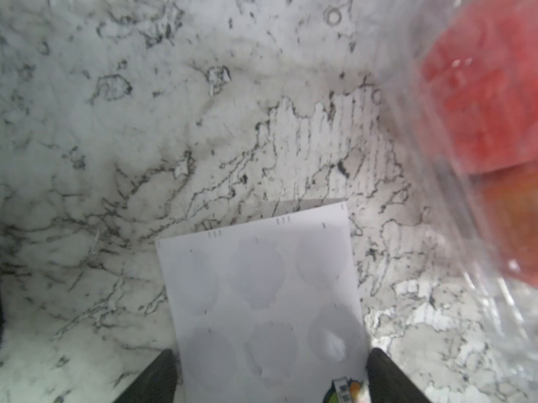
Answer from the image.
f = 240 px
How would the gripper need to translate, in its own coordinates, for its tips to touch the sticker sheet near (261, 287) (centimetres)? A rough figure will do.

left by 0 centimeters; up by 3 centimeters; forward by 0 centimeters

